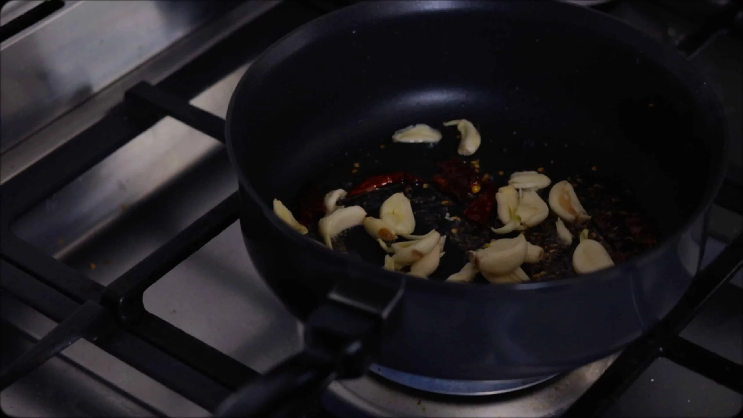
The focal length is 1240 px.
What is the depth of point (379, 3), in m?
0.669
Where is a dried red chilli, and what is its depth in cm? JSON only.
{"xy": [382, 181], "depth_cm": 66.7}
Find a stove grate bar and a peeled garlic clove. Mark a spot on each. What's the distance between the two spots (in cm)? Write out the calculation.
Stove grate bar: at (166, 260), depth: about 58.6 cm
Peeled garlic clove: at (500, 256), depth: about 58.0 cm
Offset across the image: about 15.7 cm
Depth offset = 58.6 - 58.0 = 0.6 cm
Total distance = sqrt(offset across the image^2 + depth offset^2) = sqrt(15.7^2 + 0.6^2) = 15.7 cm
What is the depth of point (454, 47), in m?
0.702
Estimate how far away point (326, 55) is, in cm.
66.5
